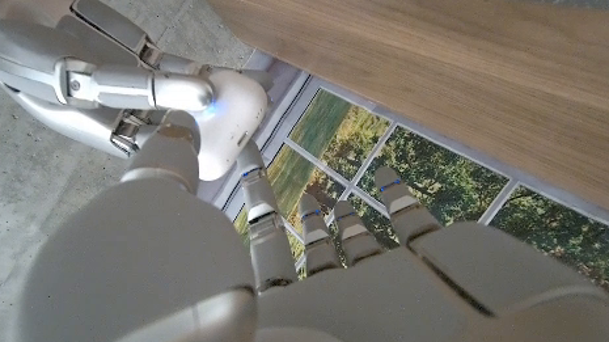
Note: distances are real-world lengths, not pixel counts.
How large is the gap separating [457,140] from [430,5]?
0.753ft

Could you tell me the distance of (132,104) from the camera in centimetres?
14.8

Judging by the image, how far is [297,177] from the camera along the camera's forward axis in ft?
1.98

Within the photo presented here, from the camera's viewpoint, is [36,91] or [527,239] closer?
[36,91]

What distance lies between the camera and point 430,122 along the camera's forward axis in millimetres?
480

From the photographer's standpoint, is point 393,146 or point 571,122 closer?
point 571,122

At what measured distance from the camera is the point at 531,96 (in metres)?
0.30

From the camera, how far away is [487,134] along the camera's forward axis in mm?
402

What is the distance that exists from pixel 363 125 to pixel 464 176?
0.639 ft

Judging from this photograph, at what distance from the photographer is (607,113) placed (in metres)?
0.26

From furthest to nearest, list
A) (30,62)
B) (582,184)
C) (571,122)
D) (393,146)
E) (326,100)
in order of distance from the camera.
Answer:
1. (326,100)
2. (393,146)
3. (582,184)
4. (571,122)
5. (30,62)

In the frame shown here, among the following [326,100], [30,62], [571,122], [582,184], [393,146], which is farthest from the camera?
[326,100]

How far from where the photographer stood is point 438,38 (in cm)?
32.5

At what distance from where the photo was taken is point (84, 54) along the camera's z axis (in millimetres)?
146

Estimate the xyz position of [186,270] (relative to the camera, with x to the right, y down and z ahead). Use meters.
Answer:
(-0.020, 0.015, 0.047)

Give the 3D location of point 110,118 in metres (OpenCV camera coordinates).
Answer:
(-0.132, -0.032, 0.194)

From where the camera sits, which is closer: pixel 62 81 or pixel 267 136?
pixel 62 81

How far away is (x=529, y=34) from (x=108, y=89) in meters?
0.30

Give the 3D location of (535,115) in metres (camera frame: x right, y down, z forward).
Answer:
(0.235, -0.050, 0.319)

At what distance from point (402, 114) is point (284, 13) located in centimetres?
25.4

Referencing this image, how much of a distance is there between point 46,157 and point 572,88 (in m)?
0.94

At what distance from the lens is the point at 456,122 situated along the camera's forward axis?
42.9 cm

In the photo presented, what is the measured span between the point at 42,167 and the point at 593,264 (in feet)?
3.36
